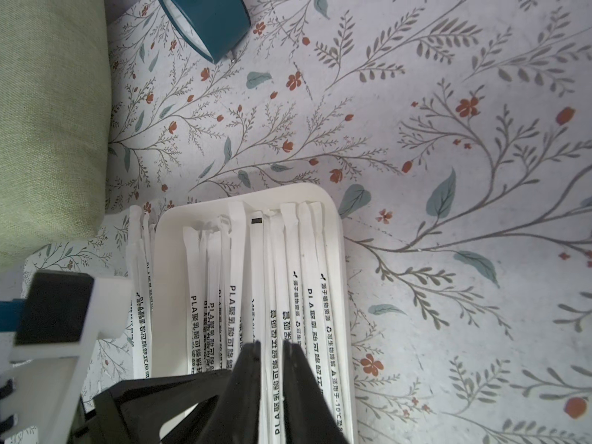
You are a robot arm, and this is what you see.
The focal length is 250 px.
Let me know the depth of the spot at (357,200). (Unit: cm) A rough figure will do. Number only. 21
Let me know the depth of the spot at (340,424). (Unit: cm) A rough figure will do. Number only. 6
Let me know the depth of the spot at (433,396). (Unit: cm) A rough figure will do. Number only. 18
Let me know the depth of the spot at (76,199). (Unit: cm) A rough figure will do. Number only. 24
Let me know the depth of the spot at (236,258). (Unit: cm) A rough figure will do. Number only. 24
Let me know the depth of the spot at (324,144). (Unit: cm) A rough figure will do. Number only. 22
